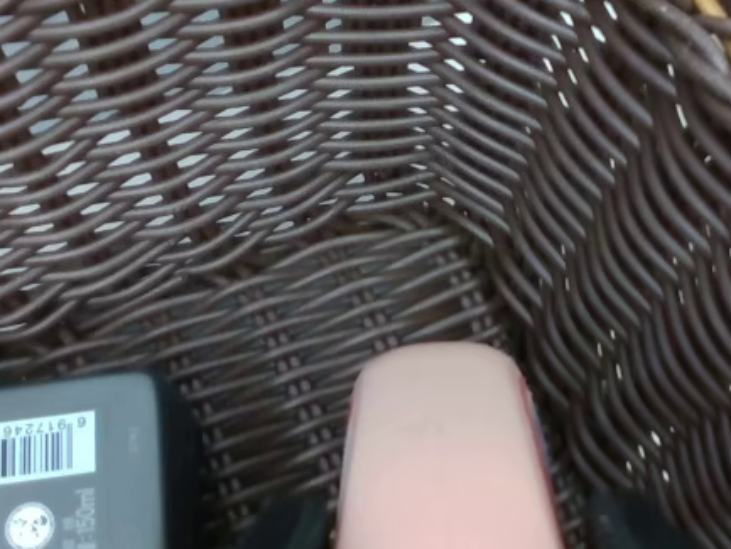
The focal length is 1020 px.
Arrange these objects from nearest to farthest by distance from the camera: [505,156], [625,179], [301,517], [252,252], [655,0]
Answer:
[301,517]
[655,0]
[625,179]
[505,156]
[252,252]

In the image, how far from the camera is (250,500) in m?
0.22

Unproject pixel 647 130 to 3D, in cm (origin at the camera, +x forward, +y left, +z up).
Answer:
(17.0, -4.7, 2.4)

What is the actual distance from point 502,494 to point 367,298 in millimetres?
131

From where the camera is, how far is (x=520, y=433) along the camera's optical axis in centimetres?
11.6

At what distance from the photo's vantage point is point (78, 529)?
0.580 ft

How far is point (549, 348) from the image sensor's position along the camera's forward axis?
0.21 m

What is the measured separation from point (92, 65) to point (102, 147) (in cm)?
1.9

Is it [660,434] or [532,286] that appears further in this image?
[532,286]

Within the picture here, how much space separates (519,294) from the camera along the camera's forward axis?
0.732 ft

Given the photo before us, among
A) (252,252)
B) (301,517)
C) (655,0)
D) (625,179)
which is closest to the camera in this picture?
(301,517)

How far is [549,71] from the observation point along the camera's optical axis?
19.0cm

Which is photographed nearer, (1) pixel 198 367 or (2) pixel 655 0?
(2) pixel 655 0

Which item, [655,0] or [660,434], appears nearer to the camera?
[655,0]

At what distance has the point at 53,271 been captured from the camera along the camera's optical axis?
220 mm

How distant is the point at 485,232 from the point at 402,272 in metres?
0.02

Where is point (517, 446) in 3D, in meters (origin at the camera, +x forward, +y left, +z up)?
(0.113, -0.017, -0.019)

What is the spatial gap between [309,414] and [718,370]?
0.09 metres

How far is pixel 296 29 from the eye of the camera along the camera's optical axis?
0.635ft

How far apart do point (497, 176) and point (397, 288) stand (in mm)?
35

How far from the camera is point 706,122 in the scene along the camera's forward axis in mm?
157

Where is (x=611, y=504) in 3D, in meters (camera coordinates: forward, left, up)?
(0.112, -0.027, -0.025)

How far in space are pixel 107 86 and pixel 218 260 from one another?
0.174ft
